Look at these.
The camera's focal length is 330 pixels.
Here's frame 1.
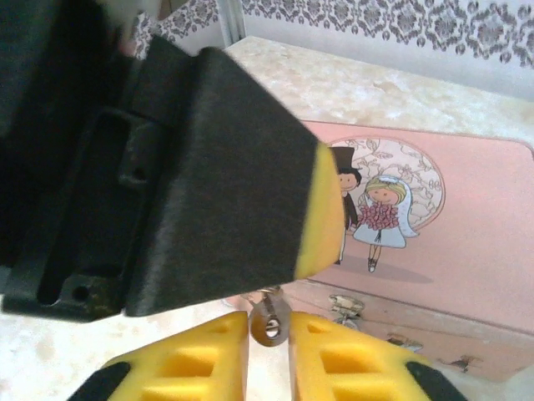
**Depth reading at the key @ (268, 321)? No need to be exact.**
10 cm

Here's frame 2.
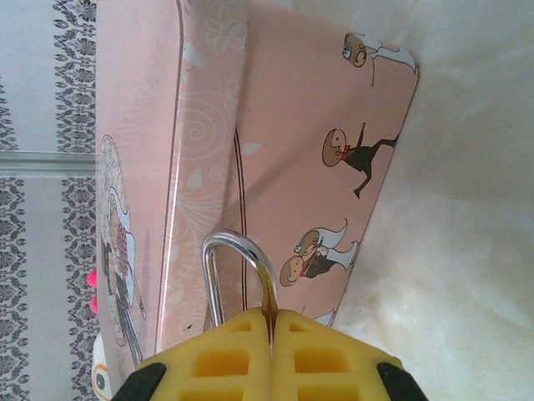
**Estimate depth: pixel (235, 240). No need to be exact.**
9 cm

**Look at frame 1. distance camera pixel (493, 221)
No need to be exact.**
23 cm

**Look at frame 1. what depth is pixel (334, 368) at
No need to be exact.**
7 cm

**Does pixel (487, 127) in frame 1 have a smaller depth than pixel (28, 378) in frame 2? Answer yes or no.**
yes

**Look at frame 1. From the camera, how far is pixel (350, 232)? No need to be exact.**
24 cm

